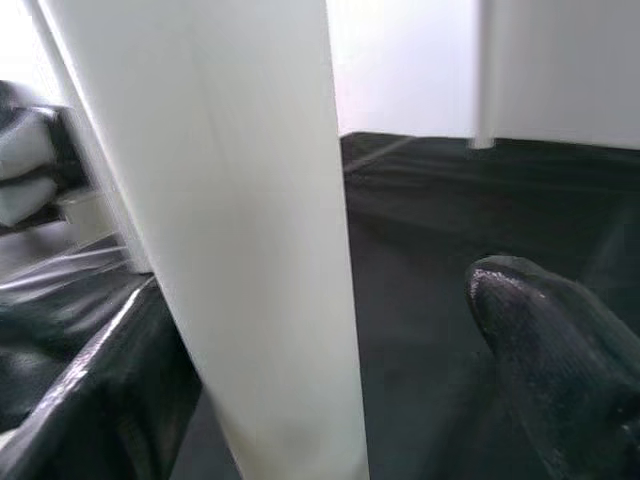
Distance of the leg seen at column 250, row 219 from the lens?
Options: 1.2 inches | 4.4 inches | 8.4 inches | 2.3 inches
2.3 inches

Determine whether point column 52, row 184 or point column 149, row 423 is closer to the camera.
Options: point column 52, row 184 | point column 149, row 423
point column 149, row 423

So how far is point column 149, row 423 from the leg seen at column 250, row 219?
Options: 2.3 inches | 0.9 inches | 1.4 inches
1.4 inches

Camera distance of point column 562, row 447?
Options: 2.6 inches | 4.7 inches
2.6 inches

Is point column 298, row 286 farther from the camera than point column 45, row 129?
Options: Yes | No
No

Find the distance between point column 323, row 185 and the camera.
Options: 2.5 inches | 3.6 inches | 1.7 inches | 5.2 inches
2.5 inches

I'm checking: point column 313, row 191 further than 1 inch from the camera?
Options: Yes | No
Yes

